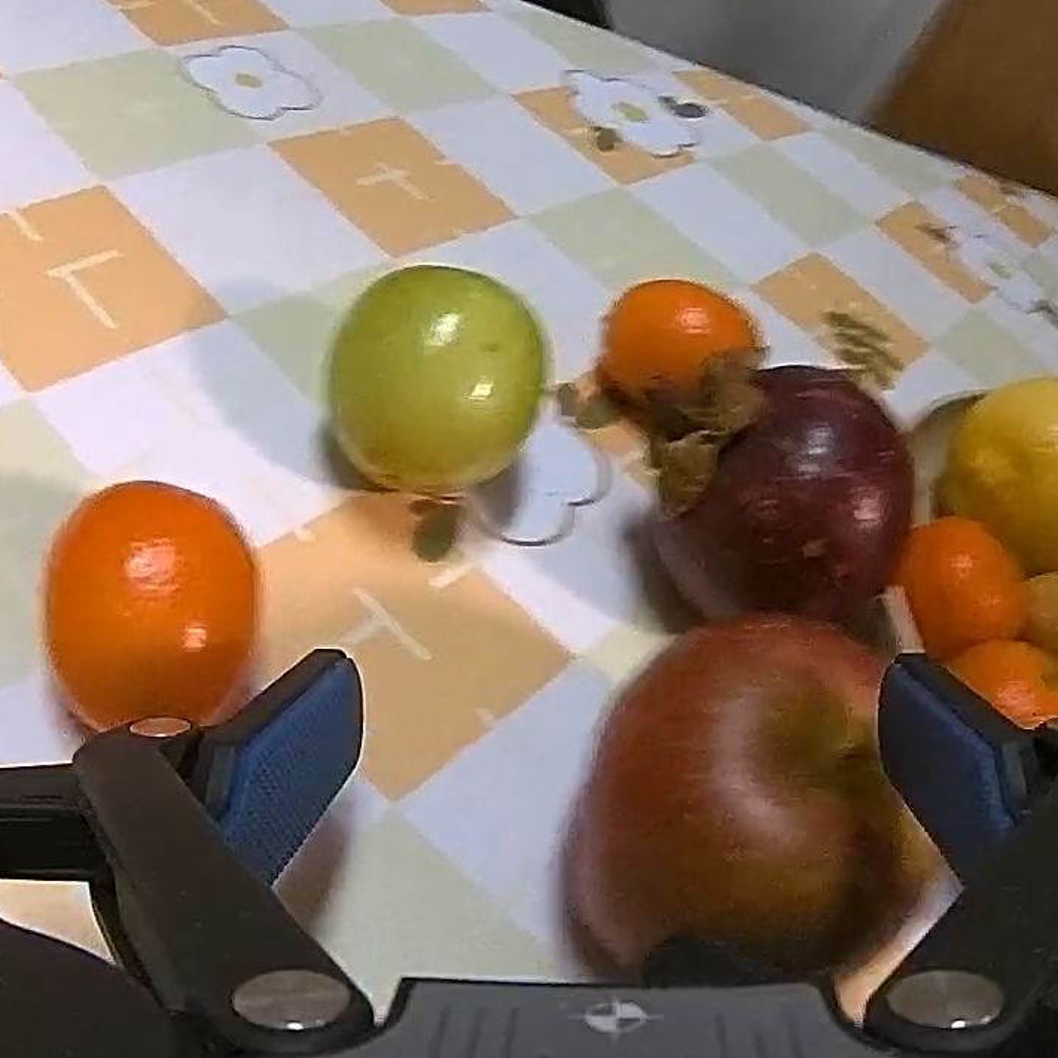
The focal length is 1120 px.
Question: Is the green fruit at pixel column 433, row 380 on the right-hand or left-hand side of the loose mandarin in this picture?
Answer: Right

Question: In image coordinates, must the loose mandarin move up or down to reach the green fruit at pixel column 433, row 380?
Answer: Up

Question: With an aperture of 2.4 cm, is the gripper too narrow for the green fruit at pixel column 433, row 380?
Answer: Yep

